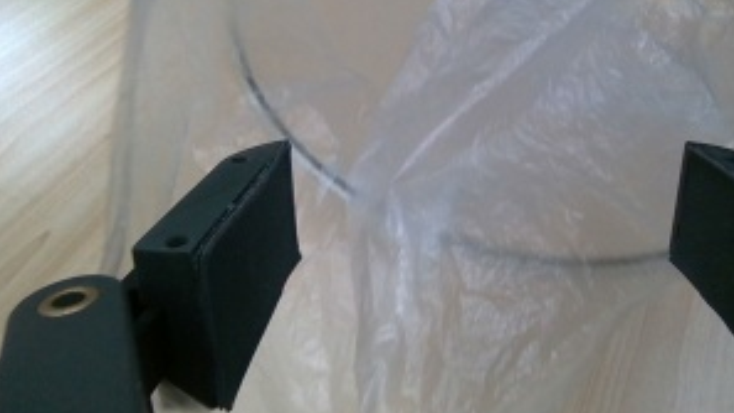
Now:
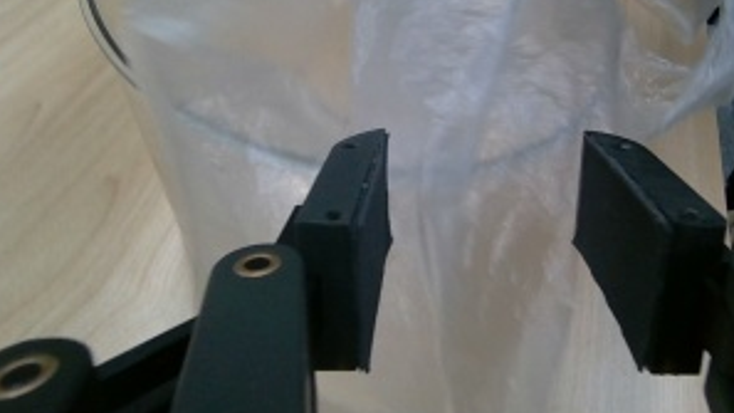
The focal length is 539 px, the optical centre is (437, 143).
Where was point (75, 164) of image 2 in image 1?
[214, 157]
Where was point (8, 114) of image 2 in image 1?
[160, 105]
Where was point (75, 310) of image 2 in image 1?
hidden
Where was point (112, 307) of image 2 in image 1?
hidden
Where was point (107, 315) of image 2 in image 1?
hidden
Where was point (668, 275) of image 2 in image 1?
on the gripper
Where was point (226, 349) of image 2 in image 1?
on the gripper
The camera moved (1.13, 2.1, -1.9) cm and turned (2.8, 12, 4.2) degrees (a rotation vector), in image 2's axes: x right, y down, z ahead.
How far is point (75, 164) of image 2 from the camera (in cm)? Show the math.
Same point in image 1: (214, 157)
Lens distortion: small
With the camera's turn undone = (214, 157) rotated by (-2.8, -12, -4.2) degrees = (69, 210)
Disparity in y = 210 - 164 = 46 px
Pixels from centre = 210 - 143 = 67 px
Depth = (focal length * move down - pixels from centre * move ahead) / disparity = (539 * 2.1 - 67 * (-1.9)) / 46 = (1131.9 - (-127.3)) / 46 = 1259.2 / 46 = 27.4 cm
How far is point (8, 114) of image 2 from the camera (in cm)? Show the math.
Same point in image 1: (160, 105)
Lens distortion: small
With the camera's turn undone = (160, 105) rotated by (-2.8, -12, -4.2) degrees = (-3, 156)
Disparity in y = 156 - 114 = 42 px
Pixels from centre = 156 - 143 = 13 px
Depth = (focal length * move down - pixels from centre * move ahead) / disparity = (539 * 2.1 - 13 * (-1.9)) / 42 = (1131.9 - (-24.7)) / 42 = 1156.6 / 42 = 27.5 cm
